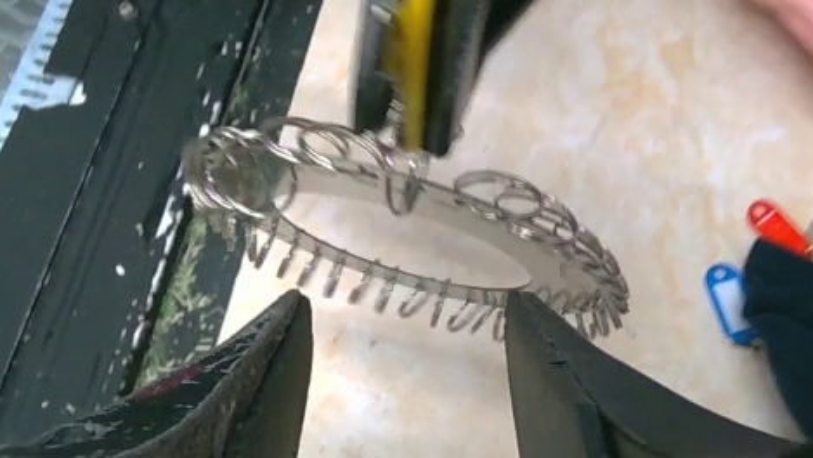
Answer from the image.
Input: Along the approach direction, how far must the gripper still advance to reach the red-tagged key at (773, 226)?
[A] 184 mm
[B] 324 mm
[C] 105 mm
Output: A
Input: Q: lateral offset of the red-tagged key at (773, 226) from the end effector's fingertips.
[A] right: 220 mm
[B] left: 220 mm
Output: A
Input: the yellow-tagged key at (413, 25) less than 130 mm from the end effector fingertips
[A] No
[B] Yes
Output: B
